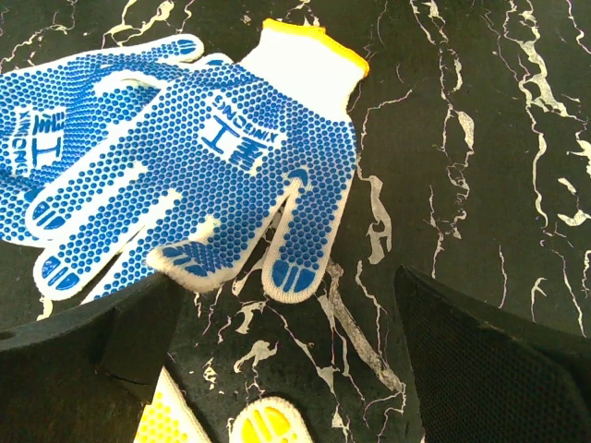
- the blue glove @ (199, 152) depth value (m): 0.212
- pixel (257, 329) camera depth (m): 0.180
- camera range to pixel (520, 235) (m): 0.195
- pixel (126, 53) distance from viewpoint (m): 0.240
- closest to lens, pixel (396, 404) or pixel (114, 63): pixel (396, 404)
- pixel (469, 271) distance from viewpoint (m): 0.189
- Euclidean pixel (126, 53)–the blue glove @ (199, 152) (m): 0.097
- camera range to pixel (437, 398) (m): 0.106
